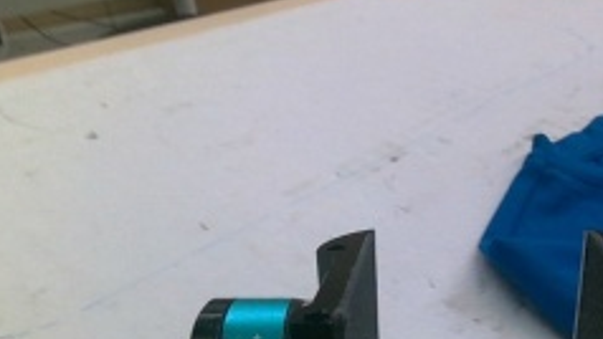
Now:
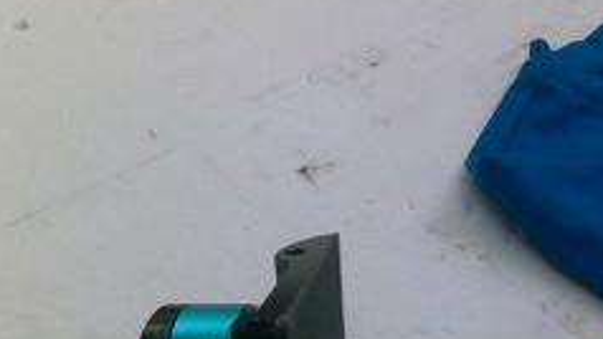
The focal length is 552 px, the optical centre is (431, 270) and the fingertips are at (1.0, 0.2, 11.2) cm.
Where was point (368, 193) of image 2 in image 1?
[393, 274]
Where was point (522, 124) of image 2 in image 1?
[527, 209]
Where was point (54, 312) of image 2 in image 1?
out of view
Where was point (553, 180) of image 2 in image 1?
[557, 259]
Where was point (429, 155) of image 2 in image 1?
[446, 239]
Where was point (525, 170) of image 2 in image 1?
[532, 251]
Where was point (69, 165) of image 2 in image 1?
[134, 256]
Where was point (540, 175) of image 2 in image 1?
[546, 255]
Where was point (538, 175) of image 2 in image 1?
[543, 255]
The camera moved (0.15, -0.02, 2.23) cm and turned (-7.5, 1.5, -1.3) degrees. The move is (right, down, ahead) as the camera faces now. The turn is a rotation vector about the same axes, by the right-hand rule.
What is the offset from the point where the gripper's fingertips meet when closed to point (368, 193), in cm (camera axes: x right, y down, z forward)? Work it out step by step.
Same point in image 1: (393, 274)
Lens distortion: small
Without the rotation = (393, 274) rotated by (7.5, -1.5, 1.3) degrees = (379, 200)
Shift in x = 379 - 368 = 11 px
Pixels from centre = 379 - 431 = -52 px
Depth = (focal length · move right - pixels from centre · move ahead) / shift = (552 · 0.15 - (-52) · 2.23) / 11 = (82.8 - (-115.96)) / 11 = 198.76 / 11 = 18.1 cm
Right of the camera = (x - centre x) · depth / focal length = (368 - 431) · 18.1 / 552 = -2.1 cm
Down from the camera = (y - centre y) · depth / focal length = (193 - 270) · 18.1 / 552 = -2.5 cm
Offset = (right, down, depth) - fingertips = (-2.1, -2.5, 18.1) - (1.0, 0.2, 11.2) = (-3.1, -2.7, 6.9) cm
Would the fingertips close on that exact spot? no
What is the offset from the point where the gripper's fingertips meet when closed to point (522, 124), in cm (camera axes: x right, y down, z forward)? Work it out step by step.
Same point in image 1: (527, 209)
Lens distortion: small, but the parallax is too slight for a reliable depth
Estimated depth ≈ 21.4 cm
Right of the camera = (x - centre x) · depth / focal length = (522 - 431) · 21.4 / 552 = 3.5 cm
Down from the camera = (y - centre y) · depth / focal length = (124 - 270) · 21.4 / 552 = -5.7 cm
Offset = (right, down, depth) - fingertips = (3.5, -5.7, 21.4) - (1.0, 0.2, 11.2) = (2.5, -5.9, 10.2) cm
Would the fingertips close on that exact spot? no
